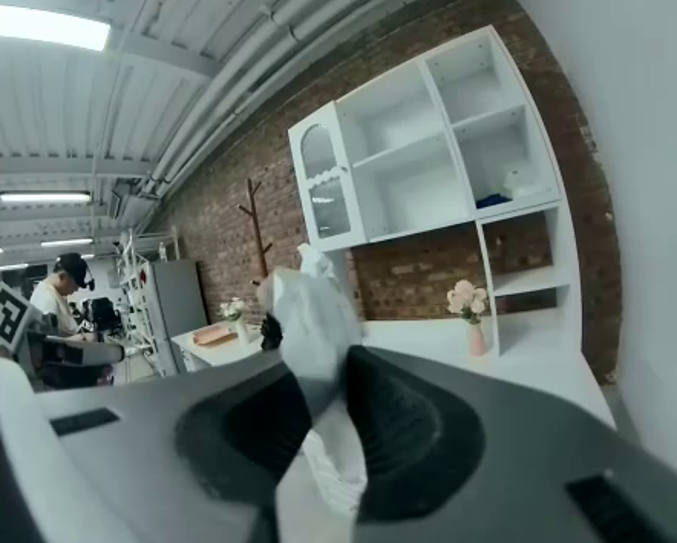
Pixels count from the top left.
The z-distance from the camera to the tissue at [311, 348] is 9.8 cm.
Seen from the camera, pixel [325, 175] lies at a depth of 95.2 cm.
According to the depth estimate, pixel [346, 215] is 94.2 cm from the camera.
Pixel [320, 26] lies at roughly 92.1 cm from the camera.
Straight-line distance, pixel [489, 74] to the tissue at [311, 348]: 123.4 cm.
